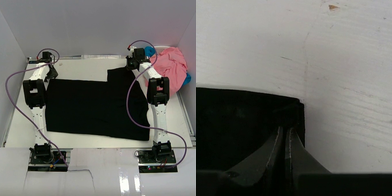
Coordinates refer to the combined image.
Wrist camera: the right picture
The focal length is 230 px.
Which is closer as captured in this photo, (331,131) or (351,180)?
(351,180)

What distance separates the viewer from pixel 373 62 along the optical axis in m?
0.16

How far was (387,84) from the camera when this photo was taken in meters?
0.16

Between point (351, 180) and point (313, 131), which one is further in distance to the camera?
point (313, 131)

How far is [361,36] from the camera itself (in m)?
0.16

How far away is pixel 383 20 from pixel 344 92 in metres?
0.06

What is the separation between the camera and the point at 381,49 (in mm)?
158

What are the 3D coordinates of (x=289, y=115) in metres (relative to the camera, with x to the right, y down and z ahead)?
(-0.003, 0.012, 0.162)

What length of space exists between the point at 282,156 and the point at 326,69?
84 mm

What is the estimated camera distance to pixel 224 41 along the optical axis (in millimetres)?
171

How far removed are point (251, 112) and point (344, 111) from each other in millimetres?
67

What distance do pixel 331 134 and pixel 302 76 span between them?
1.83 inches

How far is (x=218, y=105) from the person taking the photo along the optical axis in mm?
170

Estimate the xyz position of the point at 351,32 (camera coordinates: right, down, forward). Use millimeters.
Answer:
(41, -46, 160)

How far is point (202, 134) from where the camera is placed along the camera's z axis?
0.555 feet

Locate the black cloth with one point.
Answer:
(196, 128)

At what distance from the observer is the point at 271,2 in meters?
0.17
